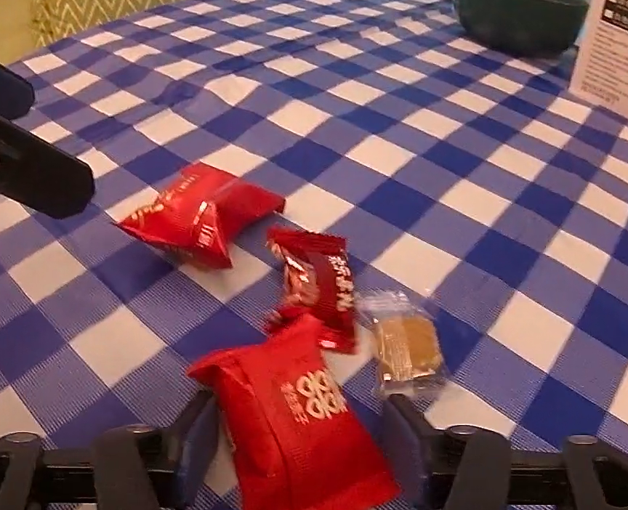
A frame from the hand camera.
Could you tell me how far apart the dark red twisted-end sweet at 320,285 and the spot at pixel 346,154 really are?
(A) 4 inches
(B) 9 inches
(A) 4 inches
Could you figure out which of the dark red twisted-end sweet at 320,285 and the spot at pixel 81,494 is farther away?
(A) the spot at pixel 81,494
(B) the dark red twisted-end sweet at 320,285
(B) the dark red twisted-end sweet at 320,285
Distance of the spot at pixel 81,494 relative to the spot at pixel 54,69?
(A) 14 inches
(B) 20 inches
(A) 14 inches
closer one? the spot at pixel 471,377 / the spot at pixel 260,457
(A) the spot at pixel 471,377
(B) the spot at pixel 260,457
(B) the spot at pixel 260,457
What is the distance between the camera and the spot at pixel 54,69?
(A) 7 inches
(B) 14 inches
(B) 14 inches
Looking at this photo, what's the depth of the spot at pixel 241,333?
(A) 1 inch
(B) 4 inches
(C) 2 inches
(D) 7 inches
(D) 7 inches
